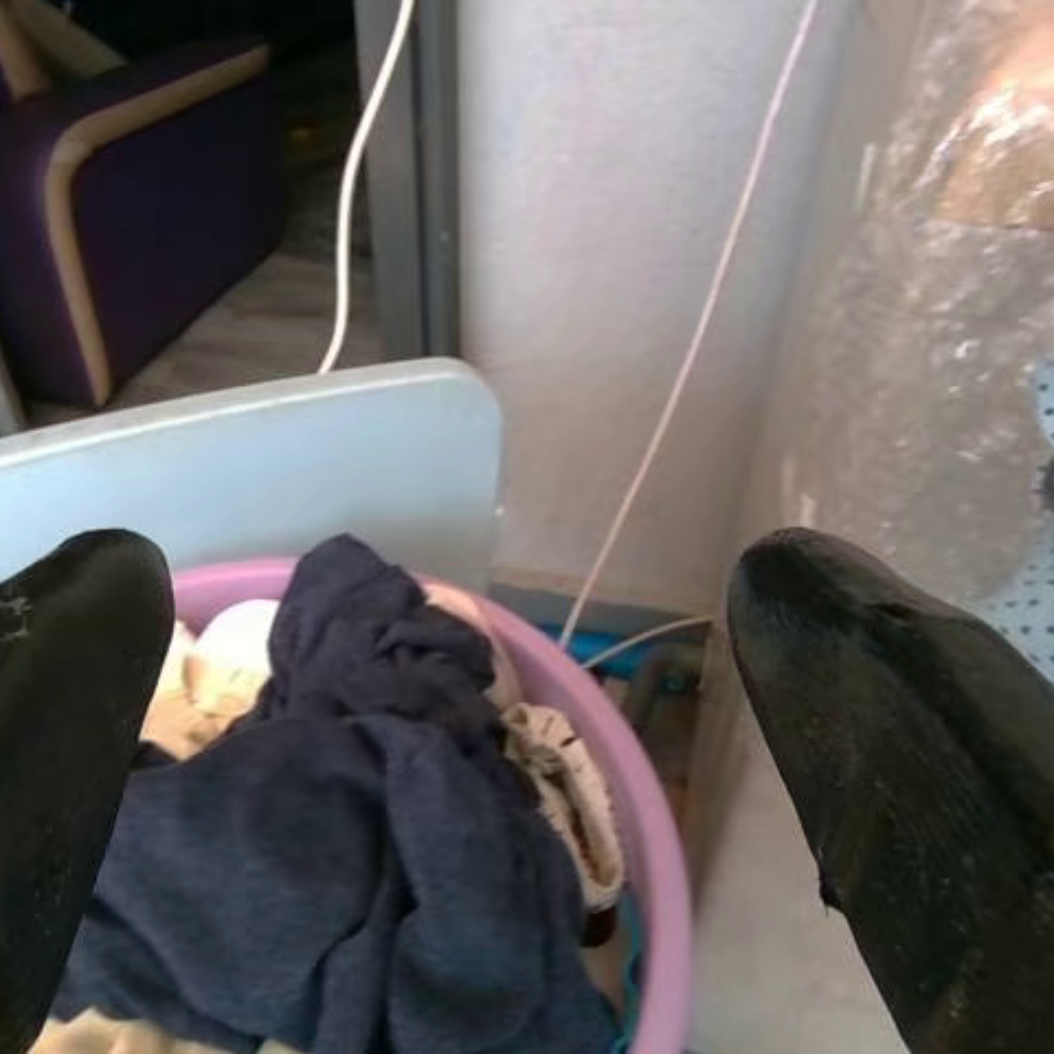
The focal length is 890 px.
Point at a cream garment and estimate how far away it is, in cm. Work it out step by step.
Location: (545, 747)
Opposite edges: (463, 593), (619, 888)
Span in pixels = sqrt((619 - 463)^2 + (888 - 593)^2) = 334 px
True span: about 15.7 cm
Distance = focal length * true span / span in pixels = 890 * 15.7 / 334 = 41.8 cm
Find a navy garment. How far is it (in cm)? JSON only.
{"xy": [339, 883], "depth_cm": 26.3}
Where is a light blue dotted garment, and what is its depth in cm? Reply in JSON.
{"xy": [1037, 613], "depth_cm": 34.9}
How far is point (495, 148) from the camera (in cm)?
88.8
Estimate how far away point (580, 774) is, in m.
0.38
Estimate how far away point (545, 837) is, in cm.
30.9
